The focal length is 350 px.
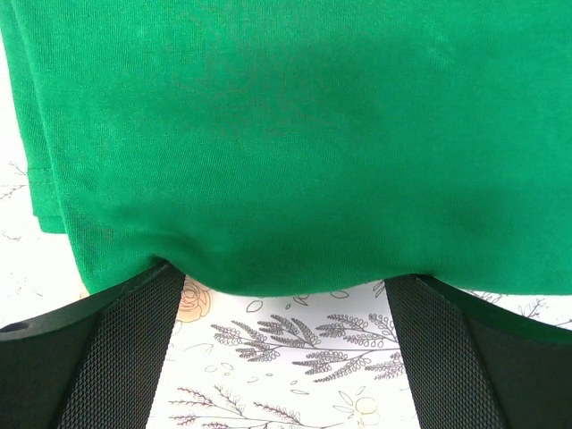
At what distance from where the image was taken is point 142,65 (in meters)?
0.122

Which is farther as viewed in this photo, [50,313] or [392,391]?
[392,391]

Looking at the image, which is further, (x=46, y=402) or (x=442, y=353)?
(x=442, y=353)

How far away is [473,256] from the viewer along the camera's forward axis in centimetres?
13.3

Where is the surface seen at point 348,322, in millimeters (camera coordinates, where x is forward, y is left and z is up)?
(161, -28, -48)

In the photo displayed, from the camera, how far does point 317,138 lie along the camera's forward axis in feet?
0.411

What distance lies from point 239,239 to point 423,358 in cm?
7.5

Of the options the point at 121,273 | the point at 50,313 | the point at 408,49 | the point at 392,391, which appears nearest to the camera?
the point at 50,313

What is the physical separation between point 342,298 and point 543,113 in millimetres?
103

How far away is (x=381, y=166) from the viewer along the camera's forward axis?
0.127 meters

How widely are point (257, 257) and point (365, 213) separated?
45mm

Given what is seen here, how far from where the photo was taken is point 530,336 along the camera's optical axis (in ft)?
0.223

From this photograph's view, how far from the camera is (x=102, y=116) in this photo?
0.128 meters

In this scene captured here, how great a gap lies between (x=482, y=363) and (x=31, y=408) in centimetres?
9.0

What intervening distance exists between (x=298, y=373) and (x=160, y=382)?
7.1 centimetres

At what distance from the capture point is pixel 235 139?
12.6 cm

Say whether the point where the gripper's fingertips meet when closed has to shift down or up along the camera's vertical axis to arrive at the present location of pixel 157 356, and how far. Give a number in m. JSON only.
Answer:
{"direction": "down", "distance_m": 0.028}

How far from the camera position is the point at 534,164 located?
4.85 inches

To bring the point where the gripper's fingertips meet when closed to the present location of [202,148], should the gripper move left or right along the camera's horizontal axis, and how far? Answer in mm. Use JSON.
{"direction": "left", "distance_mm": 29}

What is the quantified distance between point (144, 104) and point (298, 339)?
0.120 m

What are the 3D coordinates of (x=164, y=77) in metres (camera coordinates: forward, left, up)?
(0.122, 0.043, 0.049)

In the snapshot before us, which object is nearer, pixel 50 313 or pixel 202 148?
pixel 50 313

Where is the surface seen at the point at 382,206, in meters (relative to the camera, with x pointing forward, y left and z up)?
(0.130, -0.036, 0.005)

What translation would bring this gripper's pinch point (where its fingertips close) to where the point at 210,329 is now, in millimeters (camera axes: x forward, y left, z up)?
(18, 35, -34)

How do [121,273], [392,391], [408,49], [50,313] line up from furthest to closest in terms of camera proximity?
[392,391]
[121,273]
[408,49]
[50,313]

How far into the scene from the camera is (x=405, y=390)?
6.59 inches

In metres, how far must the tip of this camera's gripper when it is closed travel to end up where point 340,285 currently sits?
0.026
